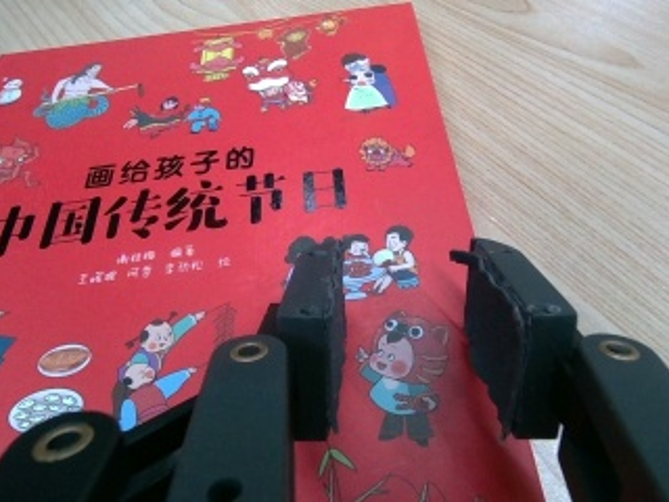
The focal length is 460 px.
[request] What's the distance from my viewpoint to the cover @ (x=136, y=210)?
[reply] 141 mm
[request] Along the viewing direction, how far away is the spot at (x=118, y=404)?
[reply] 110 mm
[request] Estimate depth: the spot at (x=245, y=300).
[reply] 121 mm
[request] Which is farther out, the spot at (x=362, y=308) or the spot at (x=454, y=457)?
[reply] the spot at (x=362, y=308)
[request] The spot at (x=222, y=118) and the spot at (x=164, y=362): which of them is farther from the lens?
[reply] the spot at (x=222, y=118)
